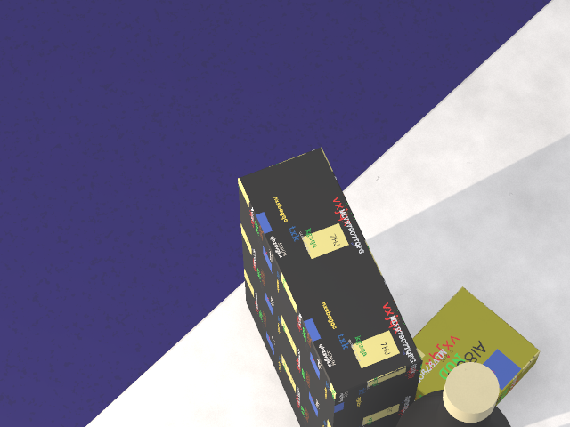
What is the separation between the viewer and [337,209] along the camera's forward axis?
1.08m

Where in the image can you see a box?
(322, 299)

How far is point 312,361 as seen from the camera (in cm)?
107.3

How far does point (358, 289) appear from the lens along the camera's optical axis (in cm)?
106.0

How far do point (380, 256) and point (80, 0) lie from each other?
0.98 m

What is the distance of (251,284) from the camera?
4.005 ft

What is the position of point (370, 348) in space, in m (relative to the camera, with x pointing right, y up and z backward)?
(0.052, -0.083, -1.044)

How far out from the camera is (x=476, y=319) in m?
1.25

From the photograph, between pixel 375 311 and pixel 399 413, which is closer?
pixel 375 311

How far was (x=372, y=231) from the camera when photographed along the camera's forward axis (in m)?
1.32

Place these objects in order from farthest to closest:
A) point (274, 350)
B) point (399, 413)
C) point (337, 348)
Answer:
1. point (274, 350)
2. point (399, 413)
3. point (337, 348)

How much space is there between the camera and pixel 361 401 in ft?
3.50

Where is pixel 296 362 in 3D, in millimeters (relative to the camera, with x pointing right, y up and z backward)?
(7, -100, -1146)

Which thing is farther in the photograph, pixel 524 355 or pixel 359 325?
pixel 524 355

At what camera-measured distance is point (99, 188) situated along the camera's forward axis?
6.779 feet

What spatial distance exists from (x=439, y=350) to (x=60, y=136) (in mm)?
955

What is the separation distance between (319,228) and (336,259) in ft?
0.08

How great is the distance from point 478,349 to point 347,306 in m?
0.22
